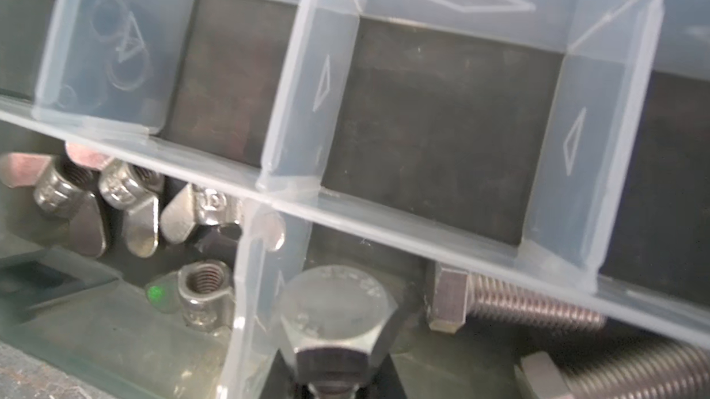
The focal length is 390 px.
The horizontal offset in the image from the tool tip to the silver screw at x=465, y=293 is 1.5in right.
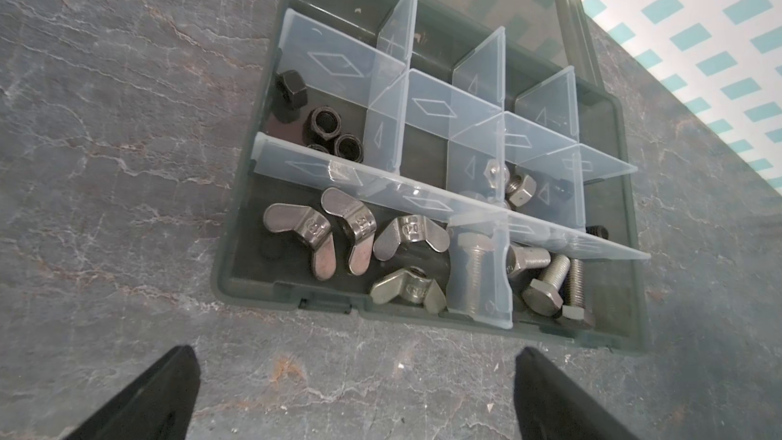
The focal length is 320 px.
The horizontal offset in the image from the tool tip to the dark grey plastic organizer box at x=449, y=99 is 2.6in right.
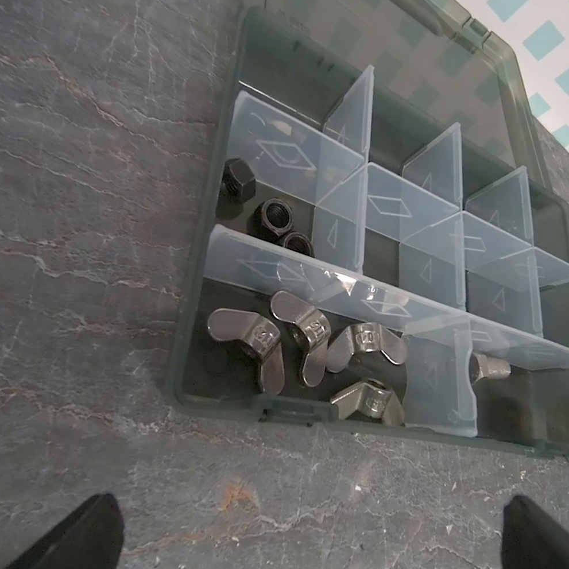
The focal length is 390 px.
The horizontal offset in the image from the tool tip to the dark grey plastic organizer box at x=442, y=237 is 3.5in right.
